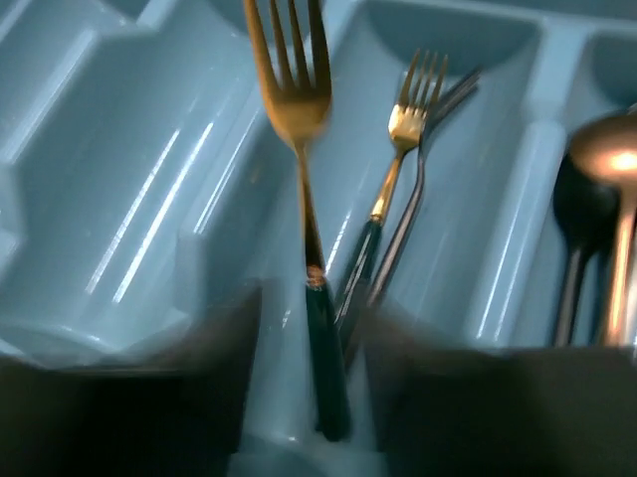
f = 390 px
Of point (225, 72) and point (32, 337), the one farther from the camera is point (225, 72).
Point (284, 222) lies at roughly eight inches from the camera.
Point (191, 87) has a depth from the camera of ten inches.
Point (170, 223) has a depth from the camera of nine inches.
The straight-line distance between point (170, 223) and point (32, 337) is four inches.
